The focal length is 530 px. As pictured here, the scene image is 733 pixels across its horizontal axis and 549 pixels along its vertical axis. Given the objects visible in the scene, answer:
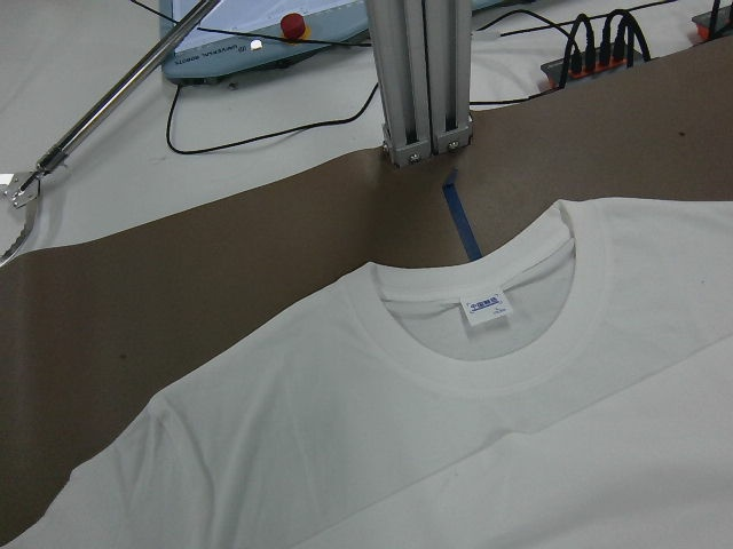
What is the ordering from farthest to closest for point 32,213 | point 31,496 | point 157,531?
point 32,213 > point 31,496 > point 157,531

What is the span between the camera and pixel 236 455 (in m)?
0.355

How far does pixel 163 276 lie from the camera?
429mm

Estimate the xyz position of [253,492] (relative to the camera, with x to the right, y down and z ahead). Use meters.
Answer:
(-0.074, 0.142, 0.343)

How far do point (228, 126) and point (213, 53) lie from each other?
0.095 m

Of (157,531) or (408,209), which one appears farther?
(408,209)

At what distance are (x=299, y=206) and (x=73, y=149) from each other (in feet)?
1.179

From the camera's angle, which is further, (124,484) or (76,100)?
(76,100)

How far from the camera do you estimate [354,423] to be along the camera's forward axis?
1.158 feet

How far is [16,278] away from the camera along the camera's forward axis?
44.9 cm

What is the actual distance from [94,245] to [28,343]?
0.094 meters

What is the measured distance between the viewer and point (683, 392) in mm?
329

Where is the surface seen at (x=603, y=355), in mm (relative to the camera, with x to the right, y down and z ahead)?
(154, 54, 347)

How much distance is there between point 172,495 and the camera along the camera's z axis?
1.146ft

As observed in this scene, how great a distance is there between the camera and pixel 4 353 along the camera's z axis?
0.420 meters

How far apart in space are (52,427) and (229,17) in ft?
1.698

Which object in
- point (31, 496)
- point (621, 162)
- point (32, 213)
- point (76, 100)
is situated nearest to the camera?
point (31, 496)

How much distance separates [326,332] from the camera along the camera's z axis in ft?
1.261

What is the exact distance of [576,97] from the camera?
444mm

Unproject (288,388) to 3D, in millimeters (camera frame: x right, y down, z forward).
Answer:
(-56, 81, 371)

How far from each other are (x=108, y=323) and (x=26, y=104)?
0.470 metres

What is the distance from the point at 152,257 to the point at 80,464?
0.164m

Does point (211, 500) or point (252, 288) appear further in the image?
point (252, 288)
